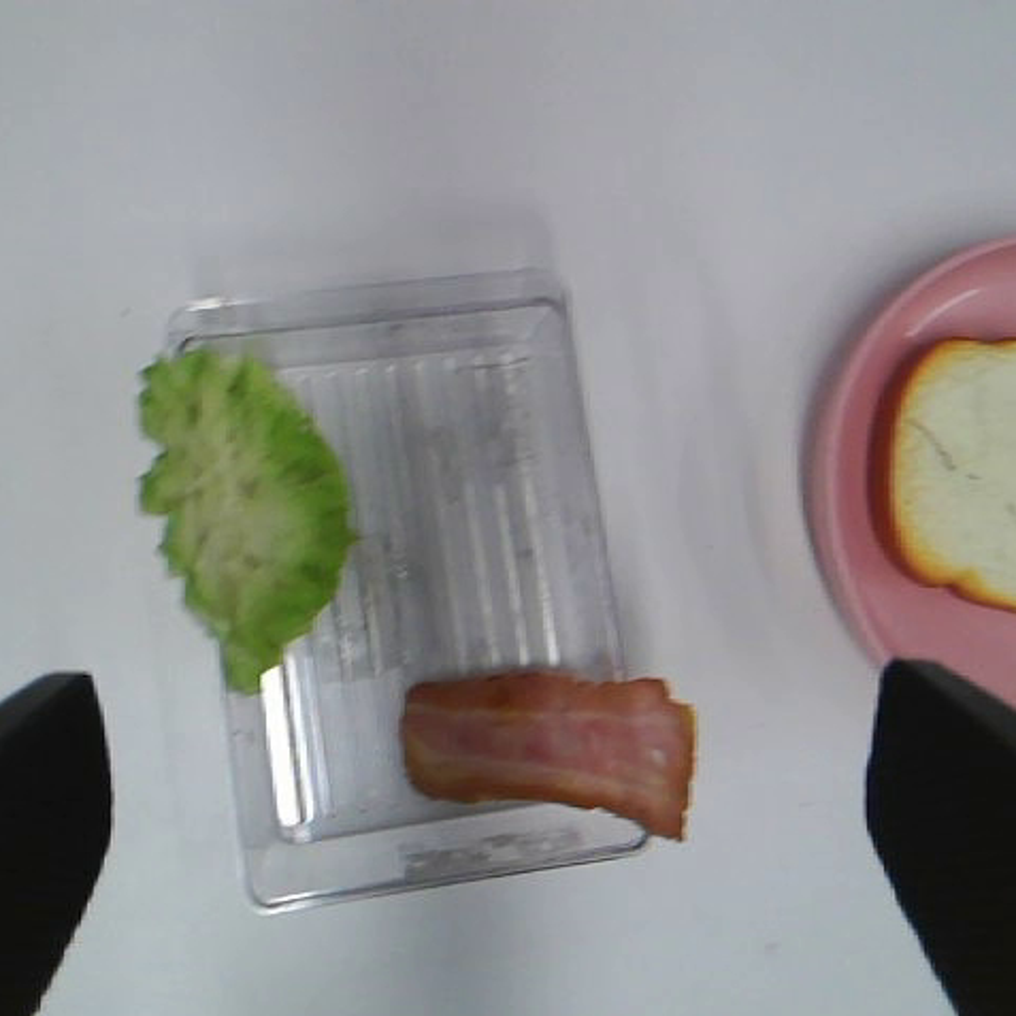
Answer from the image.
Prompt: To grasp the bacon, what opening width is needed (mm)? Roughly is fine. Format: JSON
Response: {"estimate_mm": 45}

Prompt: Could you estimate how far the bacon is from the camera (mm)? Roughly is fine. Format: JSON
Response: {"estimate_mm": 382}

